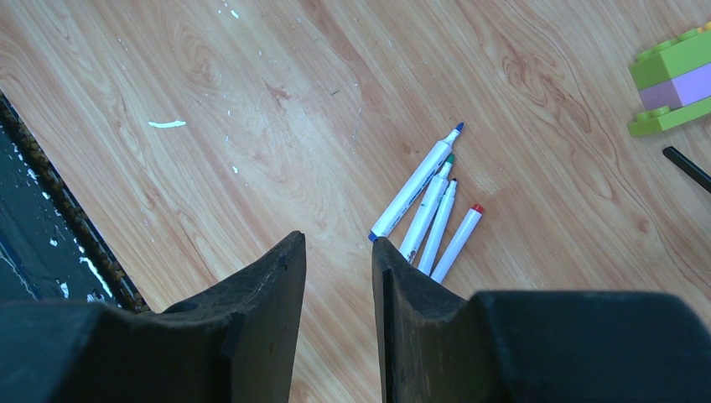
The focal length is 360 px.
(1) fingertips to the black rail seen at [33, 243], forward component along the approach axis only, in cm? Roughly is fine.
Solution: 9
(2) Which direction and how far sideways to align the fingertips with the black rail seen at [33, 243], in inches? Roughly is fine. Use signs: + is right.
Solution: -11
